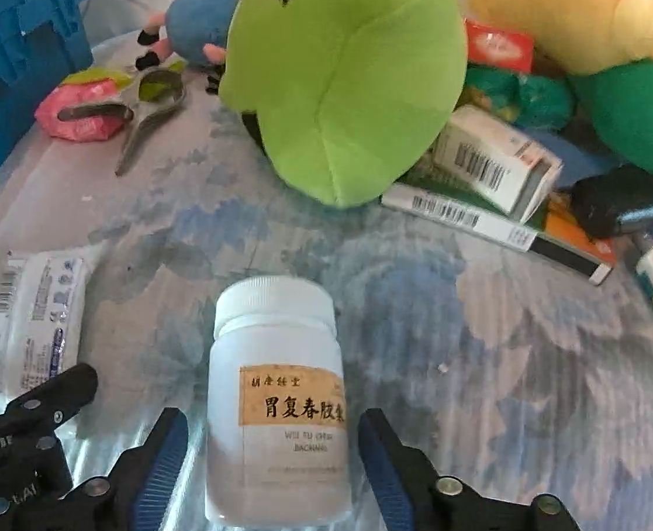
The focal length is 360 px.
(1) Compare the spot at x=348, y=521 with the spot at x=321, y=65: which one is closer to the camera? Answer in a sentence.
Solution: The spot at x=348, y=521 is nearer.
